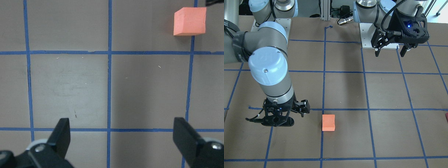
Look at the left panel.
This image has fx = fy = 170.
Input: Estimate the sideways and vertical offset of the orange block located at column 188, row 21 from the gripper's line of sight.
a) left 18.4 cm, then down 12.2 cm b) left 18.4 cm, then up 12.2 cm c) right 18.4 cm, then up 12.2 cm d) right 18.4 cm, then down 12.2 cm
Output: c)
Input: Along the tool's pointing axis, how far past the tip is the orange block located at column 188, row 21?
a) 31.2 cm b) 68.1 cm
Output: a)
